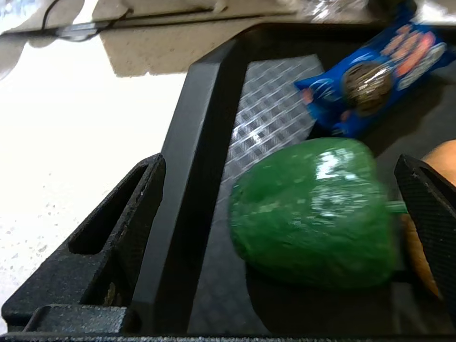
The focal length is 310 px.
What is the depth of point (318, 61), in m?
0.262
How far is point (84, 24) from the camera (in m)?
0.339
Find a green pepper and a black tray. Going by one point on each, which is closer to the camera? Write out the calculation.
Green pepper: pixel (311, 234), depth ≈ 13.1 cm
Black tray: pixel (204, 296), depth ≈ 18.7 cm
Comparison: 13.1 < 18.7
Closer to the camera: green pepper
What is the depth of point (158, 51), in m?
0.307
